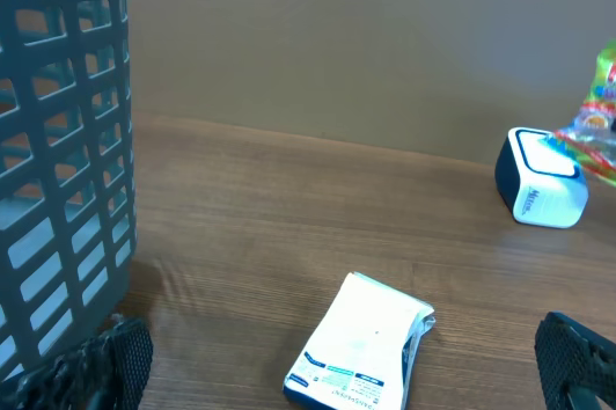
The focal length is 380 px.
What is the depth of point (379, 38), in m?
0.537
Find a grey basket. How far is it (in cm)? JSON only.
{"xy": [56, 211], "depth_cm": 18.8}
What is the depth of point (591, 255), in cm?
44.1
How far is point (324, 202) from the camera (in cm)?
46.4
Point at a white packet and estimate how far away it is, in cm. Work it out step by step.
Pixel: (351, 371)
Edges: (314, 332), (410, 375)
Size in pixels = √((410 - 314)² + (375 - 332)²) = 105 px
Actual size ≈ 7.3 cm
Distance from the camera = focal length · actual size / size in pixels = 380 · 7.3 / 105 = 26.4 cm
